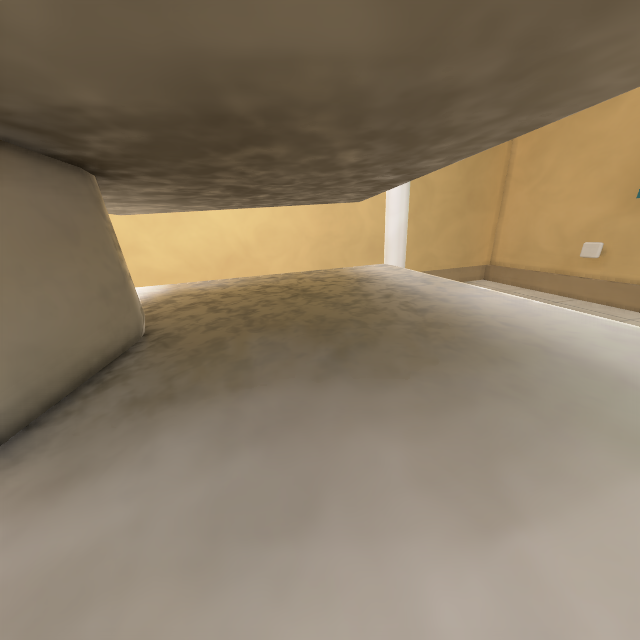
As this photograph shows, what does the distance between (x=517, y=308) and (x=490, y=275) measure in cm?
300.7

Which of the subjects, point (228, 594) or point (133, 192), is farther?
point (133, 192)

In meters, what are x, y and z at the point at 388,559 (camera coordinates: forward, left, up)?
(0.101, -0.030, -0.106)

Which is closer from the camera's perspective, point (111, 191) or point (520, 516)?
point (520, 516)

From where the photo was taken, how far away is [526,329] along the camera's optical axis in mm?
301

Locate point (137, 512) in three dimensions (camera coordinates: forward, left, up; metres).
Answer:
(0.126, 0.101, -0.106)

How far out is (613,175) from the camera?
1.72 metres

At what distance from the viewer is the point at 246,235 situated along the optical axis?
2.25 metres

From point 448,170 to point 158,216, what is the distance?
2.88 meters

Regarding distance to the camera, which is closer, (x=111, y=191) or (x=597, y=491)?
(x=597, y=491)

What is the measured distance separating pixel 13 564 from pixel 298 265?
2.43 meters

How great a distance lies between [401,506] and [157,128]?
328 mm

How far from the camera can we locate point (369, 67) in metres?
0.14

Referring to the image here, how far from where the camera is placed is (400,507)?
0.12 metres

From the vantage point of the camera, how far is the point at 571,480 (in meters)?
0.13

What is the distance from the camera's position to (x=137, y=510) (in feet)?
0.42

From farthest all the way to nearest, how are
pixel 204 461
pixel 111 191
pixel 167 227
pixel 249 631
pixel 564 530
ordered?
pixel 167 227 > pixel 111 191 > pixel 204 461 > pixel 564 530 > pixel 249 631

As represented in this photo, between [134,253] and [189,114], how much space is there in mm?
2589

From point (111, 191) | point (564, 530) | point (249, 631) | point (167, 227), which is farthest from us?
point (167, 227)

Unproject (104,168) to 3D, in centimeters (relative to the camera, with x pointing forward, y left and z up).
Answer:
(28.5, 26.8, 18.8)

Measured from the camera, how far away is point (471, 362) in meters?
0.24

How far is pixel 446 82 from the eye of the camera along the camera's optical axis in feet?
0.53

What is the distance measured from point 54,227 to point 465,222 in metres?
3.21
